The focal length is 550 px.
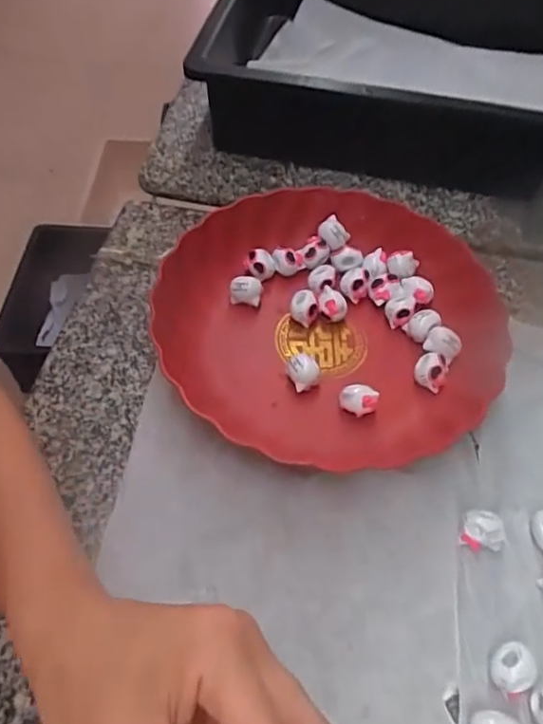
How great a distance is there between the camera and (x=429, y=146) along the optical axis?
22.07 inches

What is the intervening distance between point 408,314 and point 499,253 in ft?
0.460

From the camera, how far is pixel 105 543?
0.338m

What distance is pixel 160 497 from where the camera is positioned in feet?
1.166

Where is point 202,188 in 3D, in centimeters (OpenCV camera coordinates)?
(-6.6, -16.6, 52.4)

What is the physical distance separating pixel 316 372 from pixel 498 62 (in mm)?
476

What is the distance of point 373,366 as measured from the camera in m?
0.421

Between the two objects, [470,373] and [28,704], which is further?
[470,373]

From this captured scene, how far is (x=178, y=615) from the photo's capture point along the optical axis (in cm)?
20.0

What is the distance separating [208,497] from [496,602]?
18.3cm

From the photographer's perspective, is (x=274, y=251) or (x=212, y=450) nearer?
(x=212, y=450)

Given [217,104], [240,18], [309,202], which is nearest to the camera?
[309,202]

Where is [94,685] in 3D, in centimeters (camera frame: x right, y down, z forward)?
(-5.9, 10.7, 18.4)

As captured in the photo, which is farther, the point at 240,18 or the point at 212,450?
the point at 240,18

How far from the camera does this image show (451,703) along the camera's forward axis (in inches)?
11.92

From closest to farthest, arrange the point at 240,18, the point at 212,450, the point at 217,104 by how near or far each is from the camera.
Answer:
the point at 212,450 → the point at 217,104 → the point at 240,18

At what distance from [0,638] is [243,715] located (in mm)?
198

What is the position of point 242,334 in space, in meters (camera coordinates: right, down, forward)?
(-0.023, -0.022, 0.431)

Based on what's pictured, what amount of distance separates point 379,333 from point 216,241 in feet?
0.484

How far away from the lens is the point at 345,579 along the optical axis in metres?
0.335

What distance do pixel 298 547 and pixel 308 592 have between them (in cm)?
2.5

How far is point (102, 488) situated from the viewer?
1.182 ft

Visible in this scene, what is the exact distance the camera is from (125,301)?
0.450 m
